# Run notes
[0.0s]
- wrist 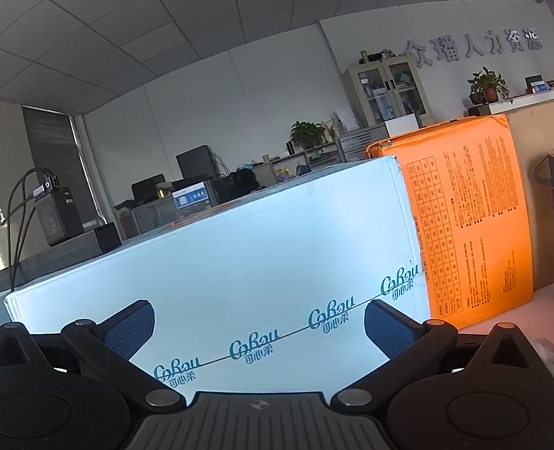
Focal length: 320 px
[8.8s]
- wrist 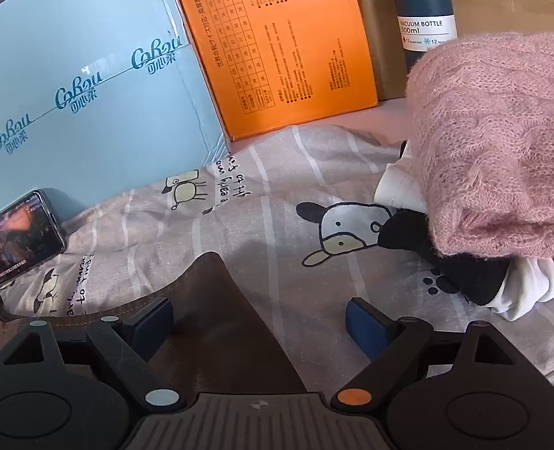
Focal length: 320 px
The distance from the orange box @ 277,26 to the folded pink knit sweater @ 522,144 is 0.3m.
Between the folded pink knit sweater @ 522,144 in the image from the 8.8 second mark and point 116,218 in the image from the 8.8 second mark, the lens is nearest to the folded pink knit sweater @ 522,144 in the image from the 8.8 second mark.
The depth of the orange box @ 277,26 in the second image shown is 0.3m.
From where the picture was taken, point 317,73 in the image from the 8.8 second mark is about 0.4m away.
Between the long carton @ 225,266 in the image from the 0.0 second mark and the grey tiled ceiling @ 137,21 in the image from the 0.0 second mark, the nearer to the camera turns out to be the long carton.
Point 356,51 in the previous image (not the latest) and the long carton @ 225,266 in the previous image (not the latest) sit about 4.0m from each other.
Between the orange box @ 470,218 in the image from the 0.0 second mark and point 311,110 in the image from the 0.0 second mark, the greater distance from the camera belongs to point 311,110 in the image from the 0.0 second mark.
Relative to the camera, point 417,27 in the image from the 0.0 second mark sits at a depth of 3.4m.
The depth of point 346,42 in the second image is 0.3m.
